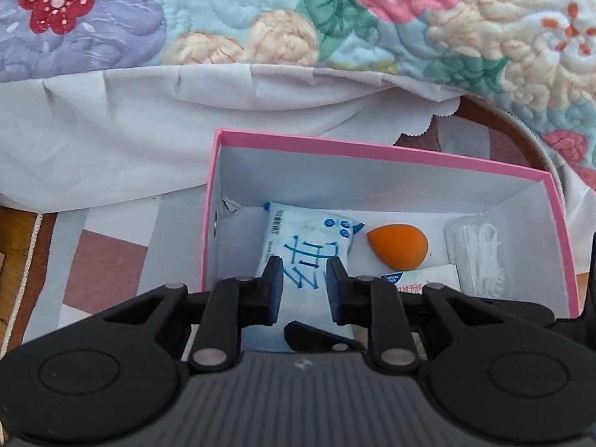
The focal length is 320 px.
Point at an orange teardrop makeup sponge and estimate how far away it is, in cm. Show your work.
Location: (400, 247)
Edge pixels: (397, 224), (397, 270)
Span in pixels = 270 − 224 = 46 px
Real span ≈ 3.9 cm
Depth = focal length × real span ÷ span in pixels = 320 × 3.9 ÷ 46 = 27.1 cm
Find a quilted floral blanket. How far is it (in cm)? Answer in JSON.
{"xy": [526, 18], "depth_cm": 13.0}
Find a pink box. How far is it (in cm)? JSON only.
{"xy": [376, 185], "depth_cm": 24.2}
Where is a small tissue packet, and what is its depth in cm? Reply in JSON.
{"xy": [304, 237], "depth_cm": 24.0}
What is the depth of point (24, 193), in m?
0.198
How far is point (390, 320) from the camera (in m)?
0.076
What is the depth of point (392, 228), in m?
0.265
